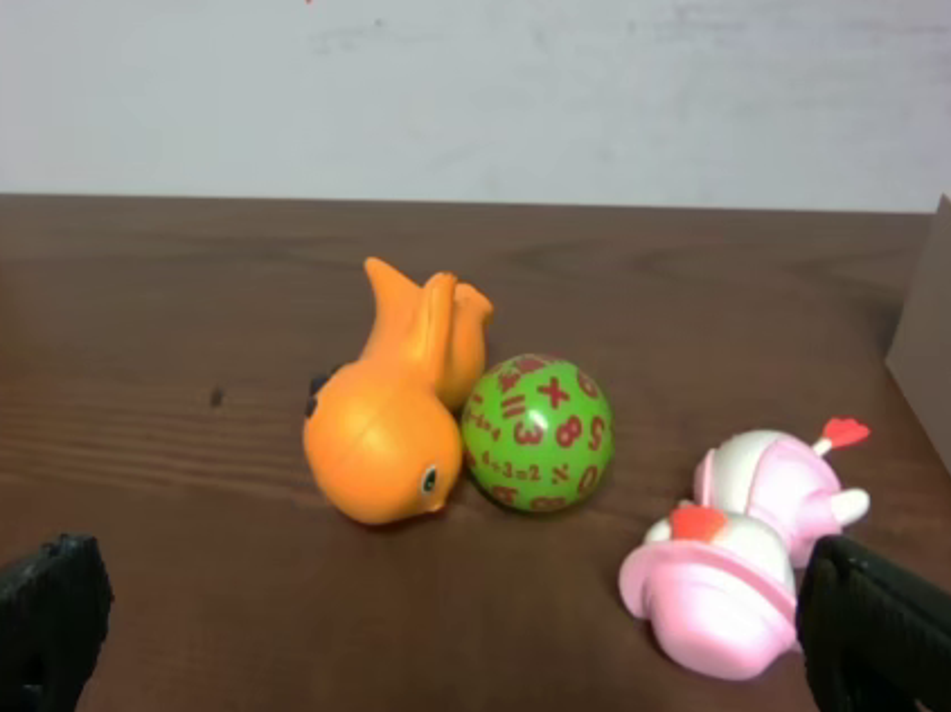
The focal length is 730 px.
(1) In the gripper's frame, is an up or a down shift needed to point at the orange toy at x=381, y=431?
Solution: down
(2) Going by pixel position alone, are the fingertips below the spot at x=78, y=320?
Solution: yes
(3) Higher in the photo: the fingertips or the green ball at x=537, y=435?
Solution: the green ball at x=537, y=435
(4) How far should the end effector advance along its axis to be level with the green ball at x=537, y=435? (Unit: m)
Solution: 0.173 meters
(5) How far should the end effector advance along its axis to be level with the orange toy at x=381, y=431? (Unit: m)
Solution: 0.174 meters
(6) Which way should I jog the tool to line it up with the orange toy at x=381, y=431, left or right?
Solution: left
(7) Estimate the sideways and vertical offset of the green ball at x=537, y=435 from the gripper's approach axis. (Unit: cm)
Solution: 3.9 centimeters right, then 10.1 centimeters down
